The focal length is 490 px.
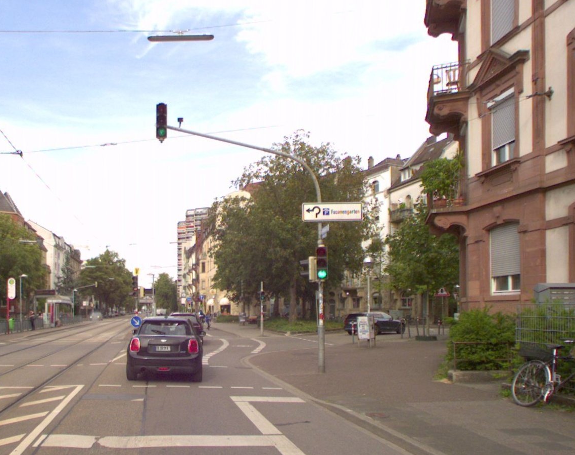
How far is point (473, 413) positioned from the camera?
718 centimetres

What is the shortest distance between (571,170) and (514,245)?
262 centimetres

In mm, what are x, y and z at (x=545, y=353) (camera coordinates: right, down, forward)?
(3548, 1836, 7821)

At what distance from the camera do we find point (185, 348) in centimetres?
977

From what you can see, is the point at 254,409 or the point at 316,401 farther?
the point at 316,401

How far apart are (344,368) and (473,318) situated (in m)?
3.38

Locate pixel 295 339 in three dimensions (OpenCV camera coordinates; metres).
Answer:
(0.23, 5.85, 26.11)

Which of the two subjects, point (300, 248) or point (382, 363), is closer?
point (382, 363)

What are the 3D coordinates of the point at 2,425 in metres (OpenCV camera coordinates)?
(-3.79, 2.56, 5.60)

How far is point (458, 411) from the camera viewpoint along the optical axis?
7390 millimetres

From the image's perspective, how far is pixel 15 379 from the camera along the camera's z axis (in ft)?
31.7

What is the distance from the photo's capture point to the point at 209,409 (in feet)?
23.9

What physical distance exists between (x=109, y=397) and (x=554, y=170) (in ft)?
41.4

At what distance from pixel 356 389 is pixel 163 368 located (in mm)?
3807

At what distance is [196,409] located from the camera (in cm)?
725

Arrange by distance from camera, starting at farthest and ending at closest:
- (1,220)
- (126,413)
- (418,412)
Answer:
(1,220)
(418,412)
(126,413)

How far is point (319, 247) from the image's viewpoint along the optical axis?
111 ft

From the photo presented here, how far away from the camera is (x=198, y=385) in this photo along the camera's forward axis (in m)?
9.73

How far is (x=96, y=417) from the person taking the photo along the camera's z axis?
6255 mm

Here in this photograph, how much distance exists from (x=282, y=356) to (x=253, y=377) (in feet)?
17.6

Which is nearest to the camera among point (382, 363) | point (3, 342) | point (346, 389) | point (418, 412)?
point (418, 412)

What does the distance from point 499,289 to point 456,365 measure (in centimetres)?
623

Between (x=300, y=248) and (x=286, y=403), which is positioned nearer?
(x=286, y=403)
